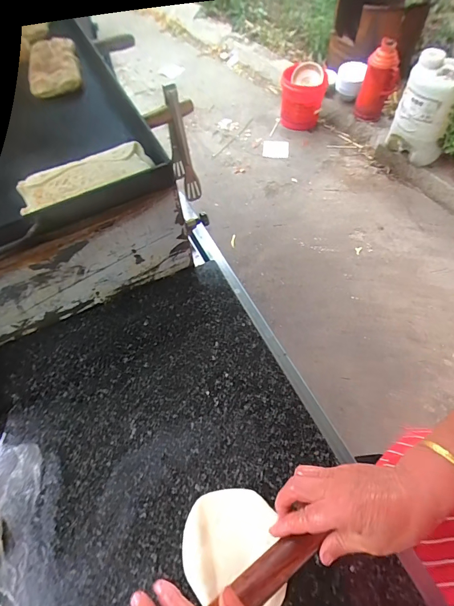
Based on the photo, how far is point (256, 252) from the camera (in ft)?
5.246

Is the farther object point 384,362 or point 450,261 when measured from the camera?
point 450,261

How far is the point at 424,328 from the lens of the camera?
139.0cm

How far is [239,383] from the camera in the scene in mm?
479

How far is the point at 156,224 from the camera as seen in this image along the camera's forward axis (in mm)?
485

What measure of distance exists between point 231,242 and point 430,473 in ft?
4.592

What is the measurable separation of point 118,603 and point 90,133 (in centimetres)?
58.6

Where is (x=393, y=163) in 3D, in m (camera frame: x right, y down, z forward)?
(0.902, -0.757, 1.873)

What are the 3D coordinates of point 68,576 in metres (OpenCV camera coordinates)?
(-0.172, 0.296, 0.374)

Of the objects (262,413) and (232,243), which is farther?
(232,243)

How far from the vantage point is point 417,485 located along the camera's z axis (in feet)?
1.005

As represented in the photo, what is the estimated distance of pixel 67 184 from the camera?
41.8 cm

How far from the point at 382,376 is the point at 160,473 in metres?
1.078

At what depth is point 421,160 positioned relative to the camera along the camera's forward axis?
1.706 m

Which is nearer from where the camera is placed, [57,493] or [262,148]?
[57,493]

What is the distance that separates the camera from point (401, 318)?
1420 millimetres

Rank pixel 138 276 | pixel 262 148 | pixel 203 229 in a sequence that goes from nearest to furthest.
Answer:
1. pixel 138 276
2. pixel 203 229
3. pixel 262 148

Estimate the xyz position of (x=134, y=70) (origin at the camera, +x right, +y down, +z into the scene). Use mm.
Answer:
(-585, -1477, 2195)

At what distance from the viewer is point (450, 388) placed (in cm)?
123.7

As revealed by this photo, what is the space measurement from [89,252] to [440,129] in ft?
5.534

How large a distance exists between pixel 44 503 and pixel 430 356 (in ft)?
4.424

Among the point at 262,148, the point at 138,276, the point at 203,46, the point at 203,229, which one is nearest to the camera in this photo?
the point at 138,276

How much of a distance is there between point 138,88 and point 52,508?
2.457m
